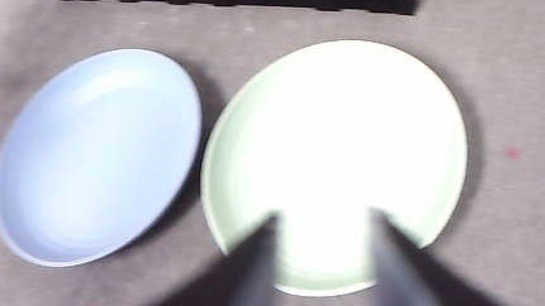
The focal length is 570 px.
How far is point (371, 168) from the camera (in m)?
0.430
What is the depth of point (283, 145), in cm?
46.2
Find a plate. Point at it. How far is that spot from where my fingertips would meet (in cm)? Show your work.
Where the fingertips would meet: pixel (333, 222), depth ≈ 13.4 cm
Plate: pixel (95, 158), depth ≈ 50.9 cm
Ahead = object depth − fingertip depth = 50.9 − 13.4 = 37.5 cm
Right of the fingertips ≈ -21.3 cm
Down from the fingertips ≈ 1.5 cm
Distance = √(ahead² + right² + down²) = √(37.5² + (-21.3)² + 1.5²) = 43.2 cm
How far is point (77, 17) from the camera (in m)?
0.610
